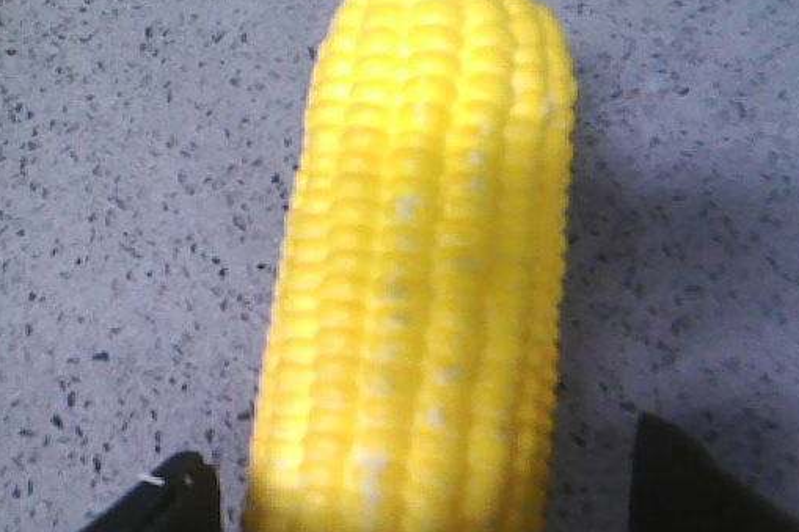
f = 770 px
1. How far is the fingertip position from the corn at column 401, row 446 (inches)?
0.6 inches
